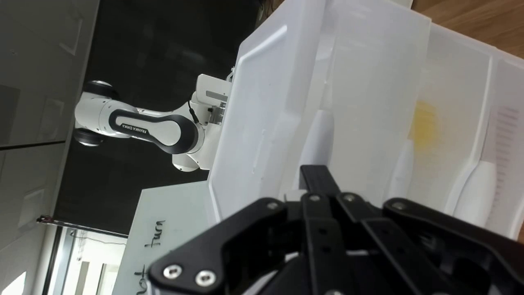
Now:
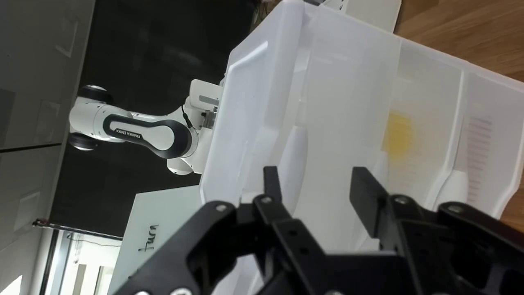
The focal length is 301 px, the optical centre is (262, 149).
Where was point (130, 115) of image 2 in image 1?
[136, 111]
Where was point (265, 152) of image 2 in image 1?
[286, 139]
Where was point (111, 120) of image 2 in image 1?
[117, 115]
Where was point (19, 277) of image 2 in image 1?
[23, 273]
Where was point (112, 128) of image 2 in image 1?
[118, 123]
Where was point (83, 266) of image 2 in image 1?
[86, 263]
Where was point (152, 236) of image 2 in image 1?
[158, 231]
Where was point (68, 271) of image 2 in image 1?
[71, 268]
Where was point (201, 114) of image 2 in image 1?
[208, 109]
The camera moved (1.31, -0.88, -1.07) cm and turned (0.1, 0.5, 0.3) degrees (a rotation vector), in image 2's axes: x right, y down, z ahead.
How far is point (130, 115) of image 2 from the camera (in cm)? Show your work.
Same point in image 1: (136, 111)
Lens distortion: small
Without the rotation = (136, 111) rotated by (-0.1, -0.5, -0.3) degrees = (133, 112)
Parallax in x = 133 - 130 = 3 px, too small to triangulate
Depth ~ 88.0 cm
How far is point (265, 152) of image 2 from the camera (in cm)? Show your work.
Same point in image 1: (286, 139)
Lens distortion: small
Without the rotation = (286, 139) rotated by (-0.1, -0.5, -0.3) degrees = (283, 139)
Parallax in x = 283 - 265 = 18 px
Pixels from centre = 283 - 262 = 21 px
Depth = (focal length * move right - pixels from centre * move ahead) / parallax = (301 * 1.31 - 21 * (-1.07)) / 18 = (394.31 - (-22.47)) / 18 = 416.78 / 18 = 23.2 cm
